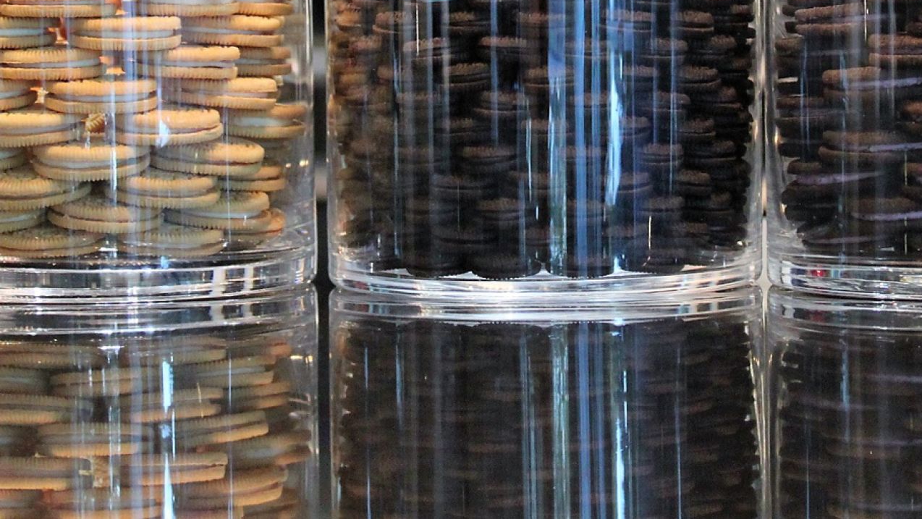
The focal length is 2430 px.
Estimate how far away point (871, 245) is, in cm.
93.5
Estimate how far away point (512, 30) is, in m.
0.92
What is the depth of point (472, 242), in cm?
93.1
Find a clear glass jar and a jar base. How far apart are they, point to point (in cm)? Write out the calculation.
Clear glass jar: at (538, 34), depth ≈ 92.4 cm
Jar base: at (548, 287), depth ≈ 92.8 cm
Offset in the image plane ≈ 9.7 cm
Depth offset = 92.8 - 92.4 = 0.4 cm
Total distance = √(offset in the image plane² + depth offset²) = √(9.7² + 0.4²) = 9.7 cm
